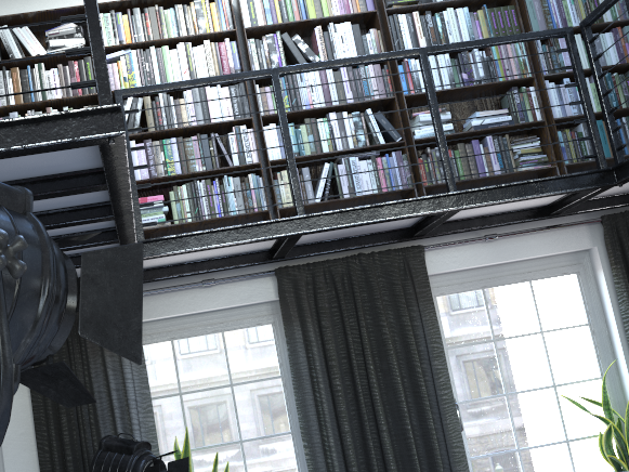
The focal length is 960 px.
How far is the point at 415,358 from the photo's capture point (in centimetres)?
583

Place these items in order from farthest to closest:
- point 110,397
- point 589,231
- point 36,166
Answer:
point 589,231 → point 110,397 → point 36,166

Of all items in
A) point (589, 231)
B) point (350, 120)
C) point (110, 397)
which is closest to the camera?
point (110, 397)

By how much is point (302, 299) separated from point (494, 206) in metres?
1.27

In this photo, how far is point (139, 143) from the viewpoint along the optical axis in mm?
5842

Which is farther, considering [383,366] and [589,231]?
[589,231]

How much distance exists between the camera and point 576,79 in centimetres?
548

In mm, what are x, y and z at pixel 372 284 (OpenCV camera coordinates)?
(350, 292, 5896)

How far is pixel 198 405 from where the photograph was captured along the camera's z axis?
5850 millimetres

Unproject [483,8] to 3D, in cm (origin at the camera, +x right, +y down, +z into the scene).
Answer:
(106, -144, 619)

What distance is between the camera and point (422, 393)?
19.0 ft

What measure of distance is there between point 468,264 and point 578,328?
0.85 meters

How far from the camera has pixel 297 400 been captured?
576cm

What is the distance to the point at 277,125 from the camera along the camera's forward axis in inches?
233

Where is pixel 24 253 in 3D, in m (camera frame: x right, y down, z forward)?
(-0.44, 0.03, 1.41)

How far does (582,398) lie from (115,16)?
374cm

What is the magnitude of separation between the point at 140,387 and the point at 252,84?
76.9 inches

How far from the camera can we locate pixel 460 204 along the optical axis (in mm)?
5221

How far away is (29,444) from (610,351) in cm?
365

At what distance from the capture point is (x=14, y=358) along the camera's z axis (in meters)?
1.42

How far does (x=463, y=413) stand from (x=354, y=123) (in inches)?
75.6

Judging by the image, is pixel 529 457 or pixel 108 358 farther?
pixel 529 457
